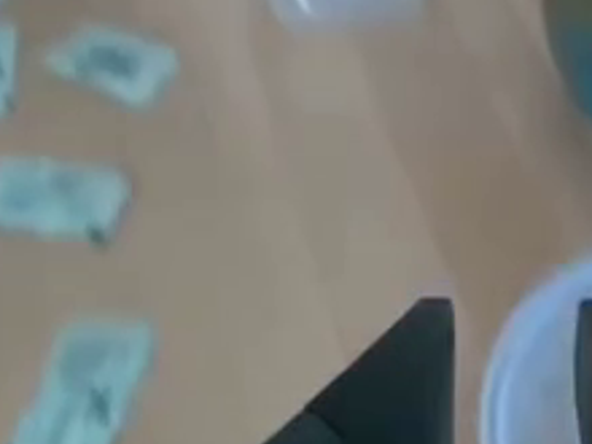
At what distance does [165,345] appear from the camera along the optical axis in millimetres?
330

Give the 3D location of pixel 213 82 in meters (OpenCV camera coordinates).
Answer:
(-0.036, -0.065, 0.413)

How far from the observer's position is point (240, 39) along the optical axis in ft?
1.41

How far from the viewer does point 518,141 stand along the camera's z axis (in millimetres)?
367

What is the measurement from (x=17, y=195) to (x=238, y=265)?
0.10 metres

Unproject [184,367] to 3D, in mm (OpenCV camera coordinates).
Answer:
(-38, 52, 324)

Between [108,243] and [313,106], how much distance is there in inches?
4.19

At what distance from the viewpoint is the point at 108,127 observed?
1.321 feet

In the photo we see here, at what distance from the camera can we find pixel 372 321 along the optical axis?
0.32 m

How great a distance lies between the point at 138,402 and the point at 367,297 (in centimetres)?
8.9

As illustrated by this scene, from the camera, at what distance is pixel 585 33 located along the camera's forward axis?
1.037ft

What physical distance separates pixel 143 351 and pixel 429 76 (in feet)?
0.57

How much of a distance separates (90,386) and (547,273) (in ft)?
0.56

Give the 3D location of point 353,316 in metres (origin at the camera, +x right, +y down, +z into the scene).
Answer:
(0.023, 0.035, 0.326)

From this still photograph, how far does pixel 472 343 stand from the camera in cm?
31.2

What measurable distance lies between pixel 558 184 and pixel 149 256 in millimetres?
167

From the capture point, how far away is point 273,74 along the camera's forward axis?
411 millimetres

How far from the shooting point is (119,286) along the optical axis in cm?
34.9
